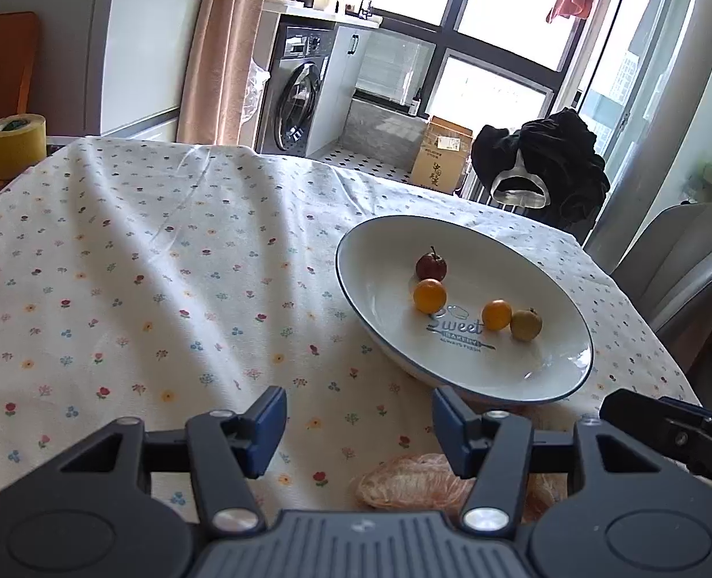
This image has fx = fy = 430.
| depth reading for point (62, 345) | 20.2cm. |
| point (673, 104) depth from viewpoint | 92.0cm. |
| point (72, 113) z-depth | 74.0cm. |
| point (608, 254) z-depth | 121.5cm. |
